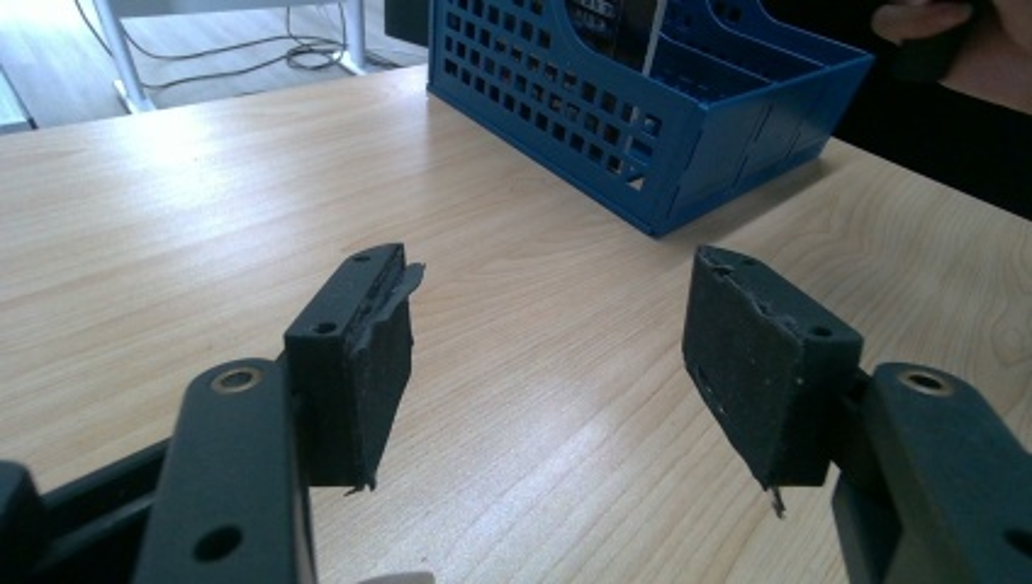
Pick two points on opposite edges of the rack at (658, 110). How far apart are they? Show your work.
Actual size ≈ 29.7 cm
Edges: (470, 118), (838, 118)
Size in the image = 838 − 470 = 368 px
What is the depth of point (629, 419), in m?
0.23
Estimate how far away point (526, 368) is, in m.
0.24
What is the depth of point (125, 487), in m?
0.07
